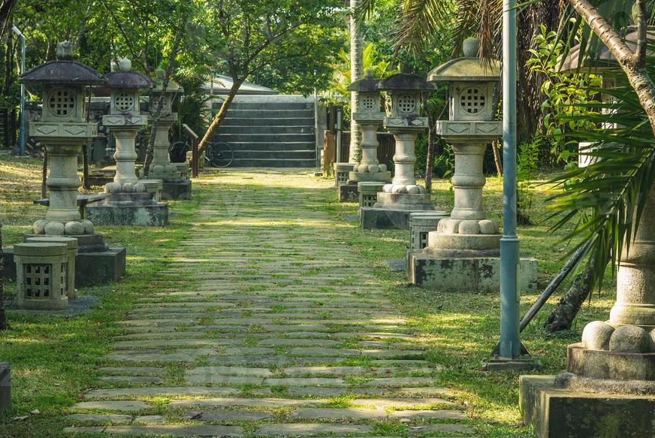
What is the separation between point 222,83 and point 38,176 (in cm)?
1288

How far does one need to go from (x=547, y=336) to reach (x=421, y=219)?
4.67 meters

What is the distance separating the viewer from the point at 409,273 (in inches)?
492

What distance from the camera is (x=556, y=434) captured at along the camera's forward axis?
585 cm

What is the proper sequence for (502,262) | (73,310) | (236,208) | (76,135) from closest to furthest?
(502,262) < (73,310) < (76,135) < (236,208)

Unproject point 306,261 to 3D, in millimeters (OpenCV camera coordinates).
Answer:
(-250, 516, 14230)

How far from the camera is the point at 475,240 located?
1227cm

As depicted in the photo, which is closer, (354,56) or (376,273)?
(376,273)

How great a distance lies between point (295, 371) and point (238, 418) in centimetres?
135

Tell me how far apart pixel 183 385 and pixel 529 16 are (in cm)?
813

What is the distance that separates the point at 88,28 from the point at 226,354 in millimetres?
13045

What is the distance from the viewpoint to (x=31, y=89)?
55.2ft

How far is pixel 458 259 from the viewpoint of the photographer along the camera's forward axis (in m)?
12.0

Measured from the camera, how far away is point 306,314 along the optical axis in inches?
411

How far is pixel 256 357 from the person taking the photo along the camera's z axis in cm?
849

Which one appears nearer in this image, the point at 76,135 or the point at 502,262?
the point at 502,262

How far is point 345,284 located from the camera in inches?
488

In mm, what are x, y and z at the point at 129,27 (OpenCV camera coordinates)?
(-2001, -1937, 11860)

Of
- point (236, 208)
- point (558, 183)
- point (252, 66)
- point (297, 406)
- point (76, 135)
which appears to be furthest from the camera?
point (252, 66)

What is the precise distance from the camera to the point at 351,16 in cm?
1897

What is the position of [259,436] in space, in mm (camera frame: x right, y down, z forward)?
(-363, 1164, 6288)

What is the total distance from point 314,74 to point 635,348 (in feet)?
80.9

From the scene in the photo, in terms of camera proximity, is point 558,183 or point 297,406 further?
point 297,406
